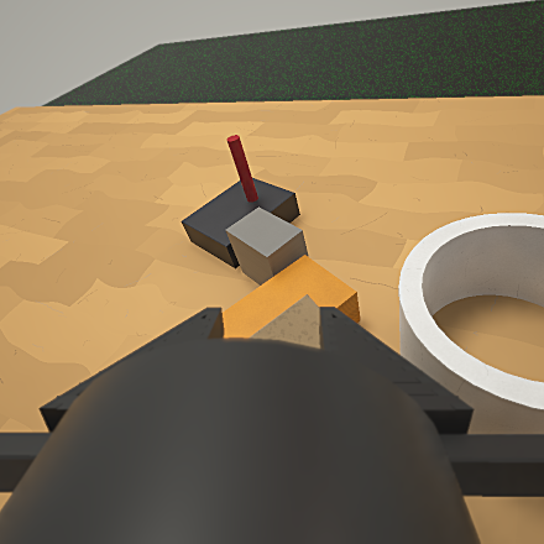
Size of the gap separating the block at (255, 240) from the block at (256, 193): 0.7 centimetres
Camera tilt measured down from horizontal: 44 deg
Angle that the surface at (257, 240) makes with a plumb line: 89 deg
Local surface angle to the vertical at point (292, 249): 0 deg
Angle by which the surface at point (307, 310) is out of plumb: 68 deg
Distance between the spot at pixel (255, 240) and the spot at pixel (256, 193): 6.9 centimetres
